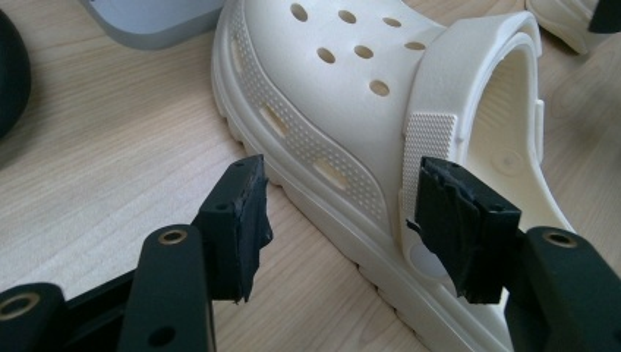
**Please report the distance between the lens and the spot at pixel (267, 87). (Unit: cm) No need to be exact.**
14

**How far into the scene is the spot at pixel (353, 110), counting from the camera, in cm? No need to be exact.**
13

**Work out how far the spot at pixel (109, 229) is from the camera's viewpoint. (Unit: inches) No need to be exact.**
6

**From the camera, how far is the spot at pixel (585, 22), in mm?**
298

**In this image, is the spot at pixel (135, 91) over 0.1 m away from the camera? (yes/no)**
yes

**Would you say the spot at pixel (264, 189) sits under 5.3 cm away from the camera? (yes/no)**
no

